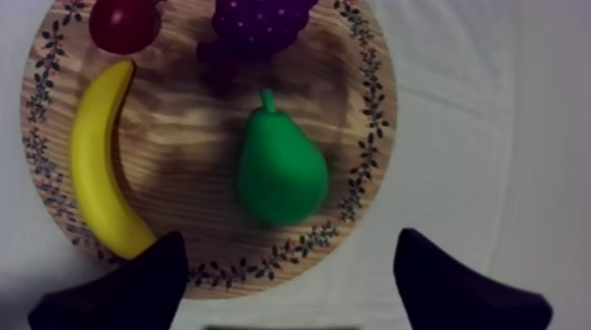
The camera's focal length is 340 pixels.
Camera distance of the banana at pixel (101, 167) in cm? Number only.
18.8
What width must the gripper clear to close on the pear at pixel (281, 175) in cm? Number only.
5.9
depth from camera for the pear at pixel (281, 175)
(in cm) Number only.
21.0
